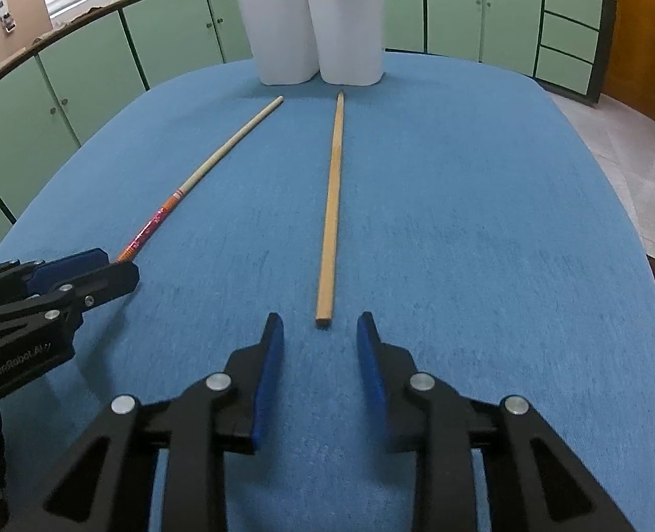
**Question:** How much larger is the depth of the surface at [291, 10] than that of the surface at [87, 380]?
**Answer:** 10.8 centimetres.

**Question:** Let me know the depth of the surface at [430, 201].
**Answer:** 17.1 centimetres.

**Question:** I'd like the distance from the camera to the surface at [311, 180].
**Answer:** 19.3 centimetres.

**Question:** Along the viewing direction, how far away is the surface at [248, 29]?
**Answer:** 25.6 centimetres.

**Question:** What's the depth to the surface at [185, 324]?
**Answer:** 13.9 centimetres.

